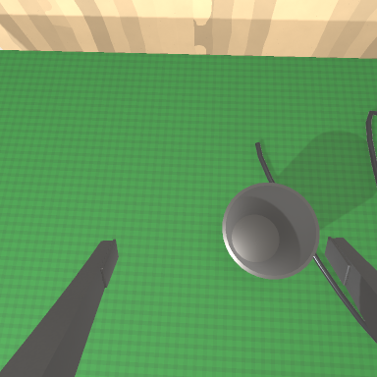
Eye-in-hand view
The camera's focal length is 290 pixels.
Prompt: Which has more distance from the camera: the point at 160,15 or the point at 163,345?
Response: The point at 160,15.

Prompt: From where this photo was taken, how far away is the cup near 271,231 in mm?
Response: Around 335 mm.

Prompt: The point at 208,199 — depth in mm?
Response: Around 353 mm.

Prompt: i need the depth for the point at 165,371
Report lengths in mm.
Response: Around 305 mm.

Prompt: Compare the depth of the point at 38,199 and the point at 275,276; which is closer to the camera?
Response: The point at 275,276.

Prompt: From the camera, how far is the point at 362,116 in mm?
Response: Around 372 mm.

